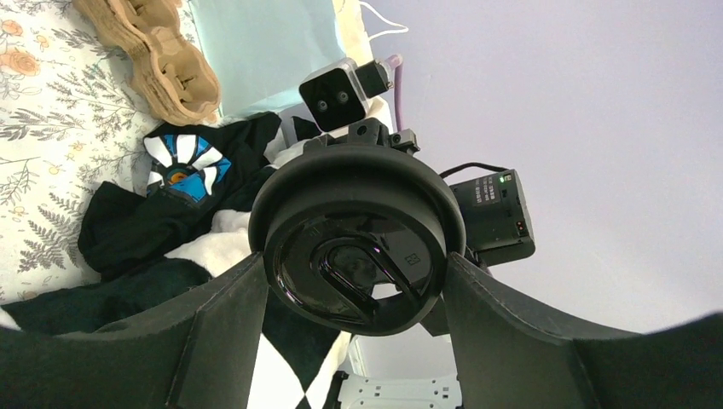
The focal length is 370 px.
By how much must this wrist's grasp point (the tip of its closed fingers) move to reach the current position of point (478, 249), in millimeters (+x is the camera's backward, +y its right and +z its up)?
(-137, 93, -13)

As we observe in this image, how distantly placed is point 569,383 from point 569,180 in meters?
0.74

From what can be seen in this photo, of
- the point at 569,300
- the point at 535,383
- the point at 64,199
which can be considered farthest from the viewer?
the point at 569,300

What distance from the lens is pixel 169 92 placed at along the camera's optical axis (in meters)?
0.48

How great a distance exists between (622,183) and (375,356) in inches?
26.79

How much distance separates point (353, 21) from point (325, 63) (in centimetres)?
9.2

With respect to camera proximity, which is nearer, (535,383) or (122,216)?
(535,383)

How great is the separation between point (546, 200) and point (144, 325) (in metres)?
0.77

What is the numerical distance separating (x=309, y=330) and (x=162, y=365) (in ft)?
1.40

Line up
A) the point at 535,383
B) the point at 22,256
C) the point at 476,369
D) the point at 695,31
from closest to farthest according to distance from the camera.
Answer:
the point at 535,383 < the point at 476,369 < the point at 22,256 < the point at 695,31

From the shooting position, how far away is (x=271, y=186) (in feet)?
0.43

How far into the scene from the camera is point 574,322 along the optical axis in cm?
7.6

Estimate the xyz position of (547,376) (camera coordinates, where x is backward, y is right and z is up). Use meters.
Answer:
(-0.068, 0.034, -0.031)

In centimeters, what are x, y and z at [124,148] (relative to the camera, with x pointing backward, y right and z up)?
(-49.4, -32.4, 8.1)

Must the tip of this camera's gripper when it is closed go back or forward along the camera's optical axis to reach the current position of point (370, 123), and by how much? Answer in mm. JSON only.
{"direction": "forward", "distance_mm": 79}

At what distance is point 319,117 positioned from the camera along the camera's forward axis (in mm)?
276

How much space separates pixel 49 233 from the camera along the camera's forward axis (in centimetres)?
39.9

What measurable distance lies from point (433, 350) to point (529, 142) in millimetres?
527

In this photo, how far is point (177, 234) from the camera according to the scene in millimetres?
454

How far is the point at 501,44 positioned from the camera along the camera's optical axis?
703mm

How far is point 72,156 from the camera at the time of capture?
0.43 metres

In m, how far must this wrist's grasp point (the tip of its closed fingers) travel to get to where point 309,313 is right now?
0.03

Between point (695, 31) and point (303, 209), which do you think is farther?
point (695, 31)

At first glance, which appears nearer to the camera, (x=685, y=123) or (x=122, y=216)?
(x=122, y=216)

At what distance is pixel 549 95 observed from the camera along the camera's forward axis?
690mm

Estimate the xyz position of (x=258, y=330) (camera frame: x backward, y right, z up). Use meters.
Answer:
(-0.136, -0.039, -0.045)

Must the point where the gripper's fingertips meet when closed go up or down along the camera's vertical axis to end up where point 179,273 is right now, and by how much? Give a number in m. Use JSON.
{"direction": "down", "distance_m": 0.054}
